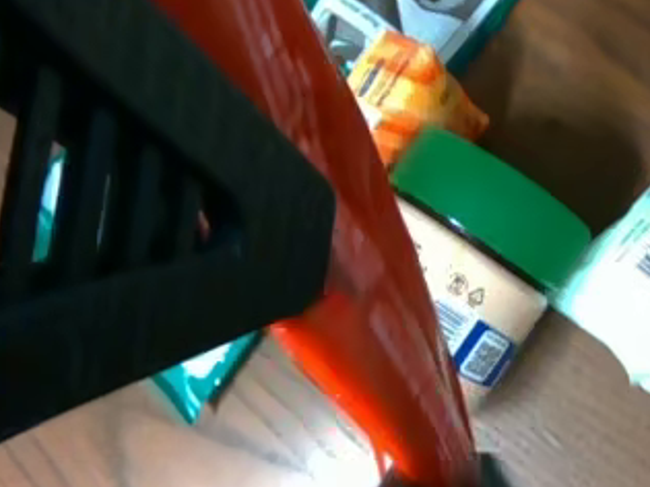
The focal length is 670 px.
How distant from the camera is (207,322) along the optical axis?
2.59 inches

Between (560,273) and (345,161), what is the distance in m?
0.134

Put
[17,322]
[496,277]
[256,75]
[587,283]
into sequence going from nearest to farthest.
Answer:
[17,322] < [256,75] < [496,277] < [587,283]

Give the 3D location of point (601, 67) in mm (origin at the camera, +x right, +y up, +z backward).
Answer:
(103, 66, -239)

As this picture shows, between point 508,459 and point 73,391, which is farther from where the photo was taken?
point 508,459

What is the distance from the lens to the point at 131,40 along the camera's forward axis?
57mm

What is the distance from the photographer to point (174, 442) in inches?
11.45

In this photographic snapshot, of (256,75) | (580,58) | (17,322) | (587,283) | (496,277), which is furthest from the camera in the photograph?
(580,58)

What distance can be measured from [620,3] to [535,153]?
0.065m

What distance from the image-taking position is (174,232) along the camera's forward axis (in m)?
0.066

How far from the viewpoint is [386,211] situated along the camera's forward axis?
0.278 ft

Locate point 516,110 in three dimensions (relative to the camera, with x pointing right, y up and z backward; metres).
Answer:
(0.074, 0.051, -0.250)

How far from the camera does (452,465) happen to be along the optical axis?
0.084 meters

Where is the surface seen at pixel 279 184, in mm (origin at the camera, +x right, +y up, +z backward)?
(-4, 6, -71)

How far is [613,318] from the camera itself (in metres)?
0.207

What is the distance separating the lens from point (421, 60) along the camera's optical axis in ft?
0.700

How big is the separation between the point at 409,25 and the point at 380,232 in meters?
0.197

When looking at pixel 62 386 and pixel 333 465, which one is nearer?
pixel 62 386

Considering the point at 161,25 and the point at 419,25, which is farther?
the point at 419,25

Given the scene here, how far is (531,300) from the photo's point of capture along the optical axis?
19.2 centimetres

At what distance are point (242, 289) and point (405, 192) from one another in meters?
0.137

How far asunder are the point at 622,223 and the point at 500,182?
0.172 ft
